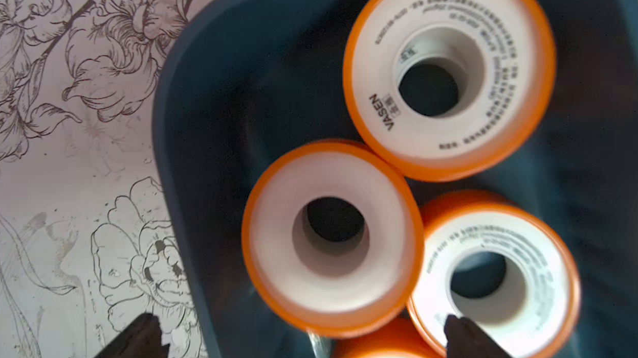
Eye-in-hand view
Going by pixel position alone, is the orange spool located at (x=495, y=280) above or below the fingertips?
above
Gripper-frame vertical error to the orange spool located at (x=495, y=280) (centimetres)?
down by 4 centimetres
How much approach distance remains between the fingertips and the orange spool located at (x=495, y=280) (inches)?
2 inches
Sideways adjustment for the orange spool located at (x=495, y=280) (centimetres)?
right by 9 centimetres
